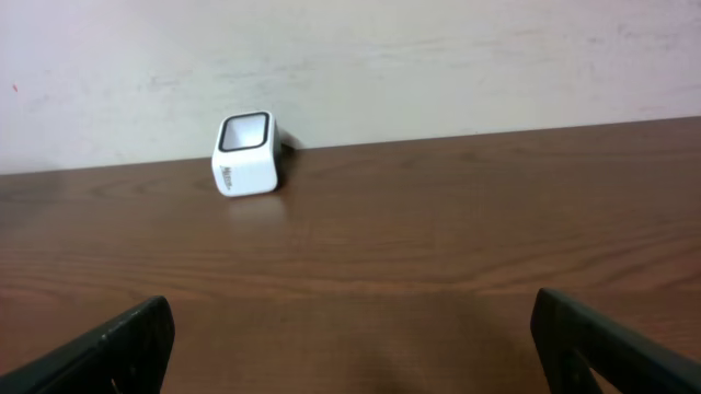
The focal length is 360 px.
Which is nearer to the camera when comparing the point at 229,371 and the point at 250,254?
the point at 229,371

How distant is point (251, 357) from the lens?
0.277m

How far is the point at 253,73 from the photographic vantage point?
56.2 cm

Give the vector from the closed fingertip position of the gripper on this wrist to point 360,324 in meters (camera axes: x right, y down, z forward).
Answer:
(0.011, 0.070, 0.194)

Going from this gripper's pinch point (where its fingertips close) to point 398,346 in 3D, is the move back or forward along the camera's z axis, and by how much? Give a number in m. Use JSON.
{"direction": "forward", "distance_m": 0.172}

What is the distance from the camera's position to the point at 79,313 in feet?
1.143

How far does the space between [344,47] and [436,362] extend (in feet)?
1.441

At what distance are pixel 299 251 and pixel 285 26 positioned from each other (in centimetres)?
34.1

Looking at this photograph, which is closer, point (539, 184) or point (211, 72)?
point (539, 184)

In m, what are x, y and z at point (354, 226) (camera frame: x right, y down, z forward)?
(0.008, 0.035, 0.404)

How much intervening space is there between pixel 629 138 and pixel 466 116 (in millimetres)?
217

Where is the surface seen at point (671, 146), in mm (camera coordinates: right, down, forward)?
(414, -63, 449)

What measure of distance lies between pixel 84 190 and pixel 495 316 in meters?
0.654

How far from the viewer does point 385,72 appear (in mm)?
534

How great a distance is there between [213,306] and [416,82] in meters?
0.412

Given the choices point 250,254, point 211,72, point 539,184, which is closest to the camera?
point 250,254

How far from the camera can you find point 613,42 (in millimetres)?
475

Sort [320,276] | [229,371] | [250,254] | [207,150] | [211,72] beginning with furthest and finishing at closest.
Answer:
[207,150], [211,72], [250,254], [320,276], [229,371]

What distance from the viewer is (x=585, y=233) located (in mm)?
338

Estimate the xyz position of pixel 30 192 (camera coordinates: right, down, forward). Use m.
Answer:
(-0.566, -0.006, 0.628)

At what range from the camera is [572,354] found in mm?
80

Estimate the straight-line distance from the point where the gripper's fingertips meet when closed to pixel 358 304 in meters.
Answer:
0.220

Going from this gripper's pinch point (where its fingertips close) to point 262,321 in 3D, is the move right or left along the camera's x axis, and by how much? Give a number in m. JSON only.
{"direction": "left", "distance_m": 0.073}

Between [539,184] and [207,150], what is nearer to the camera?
[539,184]

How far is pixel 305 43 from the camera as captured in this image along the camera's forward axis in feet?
1.733

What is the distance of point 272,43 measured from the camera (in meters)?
0.535

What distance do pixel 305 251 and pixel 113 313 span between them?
0.194m
